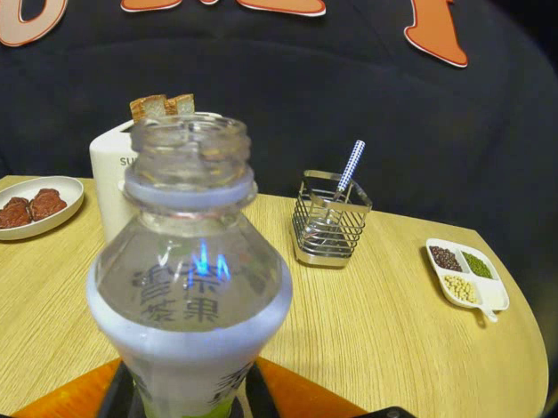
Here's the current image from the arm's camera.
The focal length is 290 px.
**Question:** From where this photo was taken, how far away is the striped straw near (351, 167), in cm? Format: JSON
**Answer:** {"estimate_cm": 37.4}

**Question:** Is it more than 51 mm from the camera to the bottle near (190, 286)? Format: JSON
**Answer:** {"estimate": true}

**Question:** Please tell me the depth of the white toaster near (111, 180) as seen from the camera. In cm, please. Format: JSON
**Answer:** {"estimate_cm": 21.4}

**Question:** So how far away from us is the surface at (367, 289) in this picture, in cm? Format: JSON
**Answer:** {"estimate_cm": 32.4}

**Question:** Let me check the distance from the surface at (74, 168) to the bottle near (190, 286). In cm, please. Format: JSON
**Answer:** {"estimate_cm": 61.9}

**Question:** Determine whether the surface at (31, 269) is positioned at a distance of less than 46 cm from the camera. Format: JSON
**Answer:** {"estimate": true}

